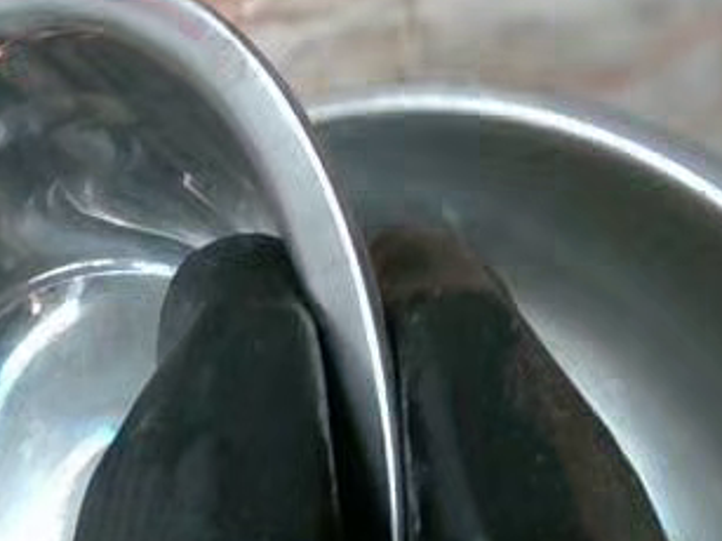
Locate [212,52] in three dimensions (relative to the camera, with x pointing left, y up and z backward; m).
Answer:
(0.014, 0.020, -0.088)

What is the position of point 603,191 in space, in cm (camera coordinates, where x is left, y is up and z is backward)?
(-3.4, 1.1, -14.0)

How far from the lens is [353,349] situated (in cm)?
7.0

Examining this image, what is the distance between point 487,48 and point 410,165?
57 millimetres

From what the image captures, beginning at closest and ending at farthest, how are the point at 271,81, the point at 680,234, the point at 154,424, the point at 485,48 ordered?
the point at 154,424, the point at 271,81, the point at 680,234, the point at 485,48

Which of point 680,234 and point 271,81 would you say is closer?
point 271,81

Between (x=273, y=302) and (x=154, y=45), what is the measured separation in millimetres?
37

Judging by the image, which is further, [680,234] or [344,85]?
[344,85]

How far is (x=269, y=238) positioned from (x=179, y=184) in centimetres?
5.1

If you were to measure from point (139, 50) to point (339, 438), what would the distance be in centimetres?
5.0

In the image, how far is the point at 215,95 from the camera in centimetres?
8.7

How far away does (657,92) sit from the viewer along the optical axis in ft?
0.582

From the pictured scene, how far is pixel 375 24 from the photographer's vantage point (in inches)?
8.92

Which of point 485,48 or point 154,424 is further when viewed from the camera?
point 485,48

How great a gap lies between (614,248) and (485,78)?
0.073 m

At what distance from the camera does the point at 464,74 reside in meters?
0.204

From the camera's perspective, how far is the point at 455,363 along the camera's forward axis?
0.065 meters

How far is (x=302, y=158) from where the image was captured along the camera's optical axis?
8.0 cm

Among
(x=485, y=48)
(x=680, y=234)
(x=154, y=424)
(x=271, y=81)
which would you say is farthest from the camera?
(x=485, y=48)

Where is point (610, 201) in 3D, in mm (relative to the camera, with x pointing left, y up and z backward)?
(-35, 10, -139)

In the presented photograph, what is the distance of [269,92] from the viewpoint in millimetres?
84

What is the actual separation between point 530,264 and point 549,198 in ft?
0.033

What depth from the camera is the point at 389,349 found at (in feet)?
0.230
